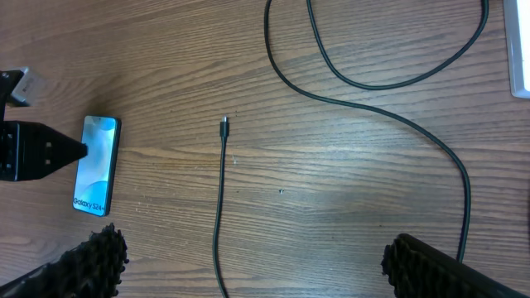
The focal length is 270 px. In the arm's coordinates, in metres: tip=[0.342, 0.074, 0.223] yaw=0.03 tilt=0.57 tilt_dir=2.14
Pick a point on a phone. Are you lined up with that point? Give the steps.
Phone: at (96, 165)
Spot straight below the gripper: (325, 187)
Gap right in the image ≈ -0.356 m
Gap up in the image ≈ 0.022 m
Image right, in the arm's axes = (cos(yaw), sin(yaw)) = (cos(0.03), sin(0.03)) = (1.000, 0.030)
Image up, in the arm's axes = (-sin(yaw), cos(yaw)) = (-0.030, 1.000)
Move = gap right × image right + gap up × image up = -0.356 × (1.000, 0.030) + 0.022 × (-0.030, 1.000) = (-0.357, 0.011) m
Goal = tip + move = (0.342, 0.074) + (-0.357, 0.011) = (-0.015, 0.085) m
Length of the move = √((-0.357)² + 0.011²) = 0.357 m
Lined up (within 0.02 m)? 0.357 ≥ 0.02, so no
